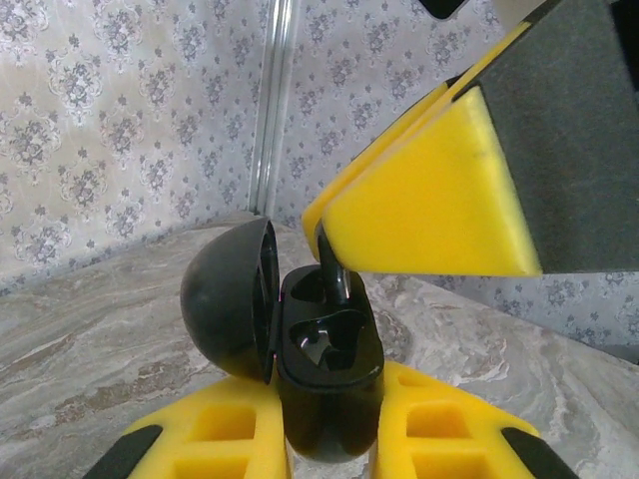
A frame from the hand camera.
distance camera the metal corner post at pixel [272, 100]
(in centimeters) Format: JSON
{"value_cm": 76.4}
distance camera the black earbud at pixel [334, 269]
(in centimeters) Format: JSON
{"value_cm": 8.8}
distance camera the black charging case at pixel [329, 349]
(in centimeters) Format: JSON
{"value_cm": 8.0}
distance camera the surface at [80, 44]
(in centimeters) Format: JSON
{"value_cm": 45.3}
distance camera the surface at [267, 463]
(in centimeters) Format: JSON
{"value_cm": 5.5}
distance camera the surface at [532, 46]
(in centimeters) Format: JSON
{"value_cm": 6.5}
